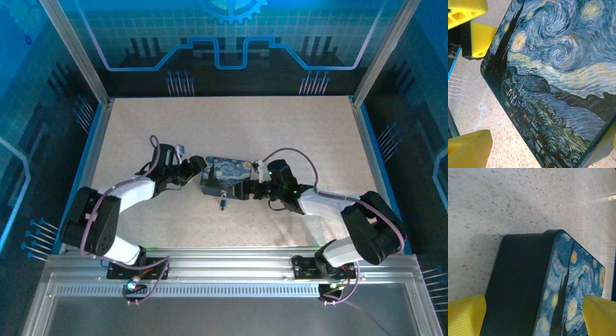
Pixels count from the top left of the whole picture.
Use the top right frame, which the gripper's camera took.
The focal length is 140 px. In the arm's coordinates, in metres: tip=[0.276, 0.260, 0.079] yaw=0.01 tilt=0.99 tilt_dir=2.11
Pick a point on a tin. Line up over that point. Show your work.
Tin: at (577, 69)
Where the gripper would land: (552, 136)
Offset right in the picture ≈ 0.025 m
Offset up in the picture ≈ 0.040 m
Picture right, in the arm's axes = (cos(yaw), sin(yaw)) = (cos(0.01), sin(0.01)) = (1.000, 0.010)
Picture up, in the arm's axes = (-sin(yaw), cos(yaw)) = (-0.010, 1.000)
Move = offset right × picture right + offset up × picture up = 0.025 × (1.000, 0.010) + 0.040 × (-0.010, 1.000) = (0.025, 0.040) m
New position = tip + move = (0.276, 0.260) + (0.025, 0.040) = (0.301, 0.300) m
Distance to move = √(0.025² + 0.040²) = 0.047 m
Already lined up (within 0.02 m)? 0.047 ≥ 0.02, so no
